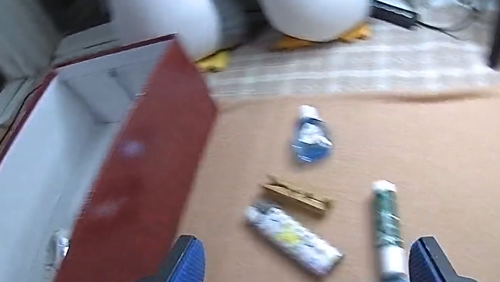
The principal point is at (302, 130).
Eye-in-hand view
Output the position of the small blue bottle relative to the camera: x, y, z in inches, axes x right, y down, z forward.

(0.2, -0.3, 12.2)

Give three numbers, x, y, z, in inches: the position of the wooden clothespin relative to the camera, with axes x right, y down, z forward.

(-0.3, 1.6, 11.2)

